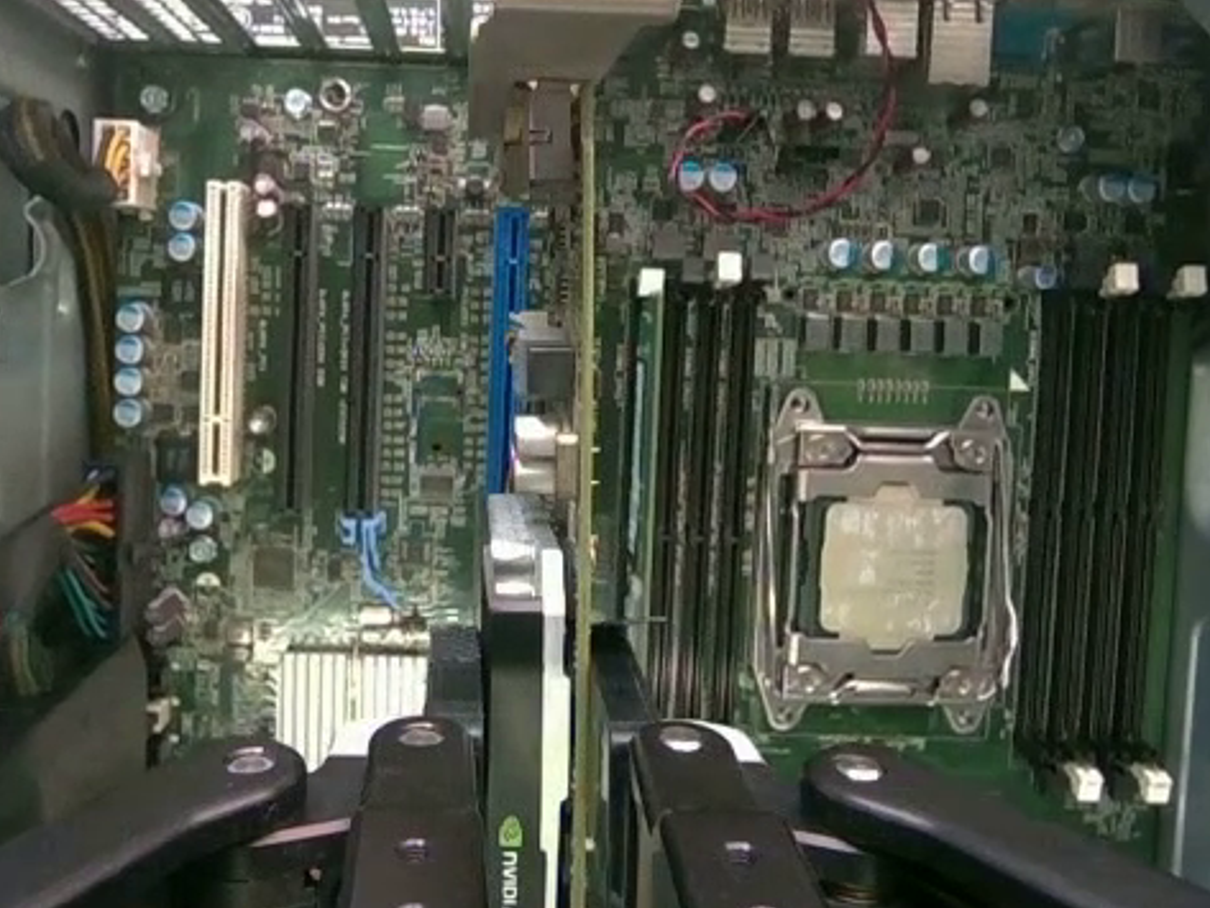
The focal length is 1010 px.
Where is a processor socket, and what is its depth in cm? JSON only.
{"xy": [886, 574], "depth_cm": 29.5}
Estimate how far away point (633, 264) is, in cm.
29.7
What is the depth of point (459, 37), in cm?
27.2
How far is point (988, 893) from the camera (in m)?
0.086
